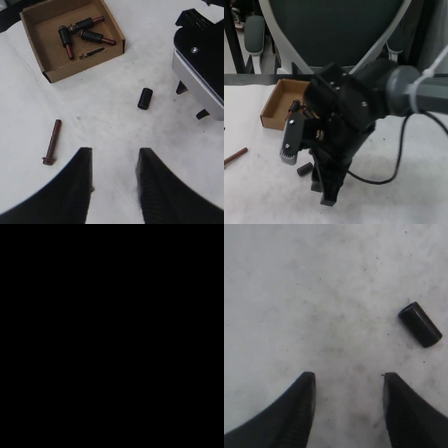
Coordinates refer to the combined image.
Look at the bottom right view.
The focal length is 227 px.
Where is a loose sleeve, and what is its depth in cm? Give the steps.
Pixel: (419, 323)
Edges: (405, 307), (434, 343)
Span in the image = sqrt((434 - 405)^2 + (343 - 307)^2) = 46 px
Real span: about 3.6 cm
Depth = focal length * real span / span in the image = 227 * 3.6 / 46 = 17.8 cm
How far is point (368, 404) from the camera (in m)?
0.189
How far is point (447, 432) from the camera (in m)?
0.068
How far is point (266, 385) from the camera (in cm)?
18.3
